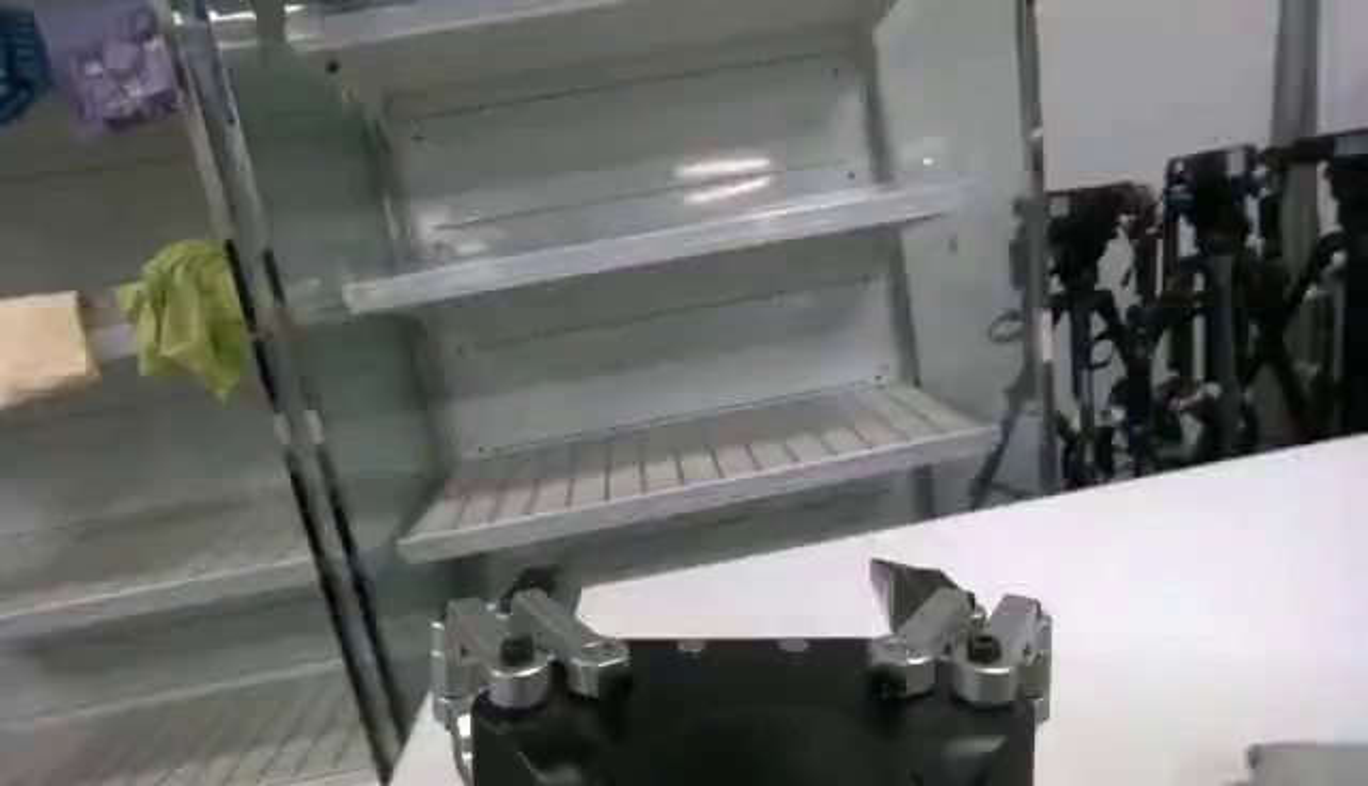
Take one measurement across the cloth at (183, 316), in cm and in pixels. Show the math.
Real span: about 17.7 cm
Opposite edges: (165, 248), (201, 384)
Apparent span = sqrt((201 - 165)^2 + (384 - 248)^2) = 141 px
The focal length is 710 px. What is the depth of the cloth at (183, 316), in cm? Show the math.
Depth = focal length * real span / apparent span = 710 * 17.7 / 141 = 89.1 cm
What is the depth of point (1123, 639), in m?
0.46
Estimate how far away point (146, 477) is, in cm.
128.5
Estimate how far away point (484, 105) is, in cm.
119.4
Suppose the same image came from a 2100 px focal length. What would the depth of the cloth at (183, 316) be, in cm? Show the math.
Depth = focal length * real span / apparent span = 2100 * 17.7 / 141 = 263.6 cm
